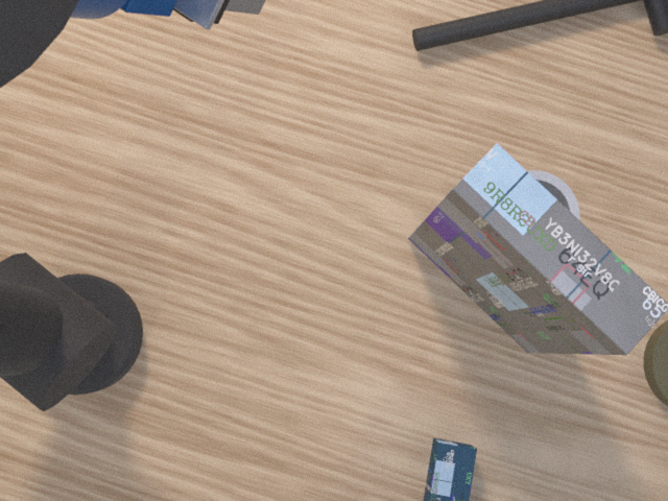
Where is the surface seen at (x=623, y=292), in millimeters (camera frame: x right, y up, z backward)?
(223, -33, -606)

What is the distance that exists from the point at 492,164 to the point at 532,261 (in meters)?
0.082

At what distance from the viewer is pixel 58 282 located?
0.706 metres

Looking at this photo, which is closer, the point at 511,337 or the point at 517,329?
the point at 517,329

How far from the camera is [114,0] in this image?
0.396 m

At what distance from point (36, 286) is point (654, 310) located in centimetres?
51.0

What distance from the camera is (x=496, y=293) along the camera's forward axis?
77.1cm

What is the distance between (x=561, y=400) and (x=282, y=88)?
47.1 cm

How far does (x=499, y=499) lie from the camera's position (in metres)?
0.857

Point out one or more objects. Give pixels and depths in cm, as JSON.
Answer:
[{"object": "box", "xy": [535, 264], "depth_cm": 60.7}]

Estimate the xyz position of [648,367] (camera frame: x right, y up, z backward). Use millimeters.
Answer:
(346, -129, -866)

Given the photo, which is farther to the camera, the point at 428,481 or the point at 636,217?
the point at 636,217

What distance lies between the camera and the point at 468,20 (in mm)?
897

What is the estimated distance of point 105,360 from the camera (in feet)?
2.716

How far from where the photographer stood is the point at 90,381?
825mm

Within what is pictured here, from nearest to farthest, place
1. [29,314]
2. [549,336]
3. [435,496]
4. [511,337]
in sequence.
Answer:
[29,314]
[549,336]
[435,496]
[511,337]

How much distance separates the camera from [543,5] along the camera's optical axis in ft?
2.956

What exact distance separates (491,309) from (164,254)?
364 mm
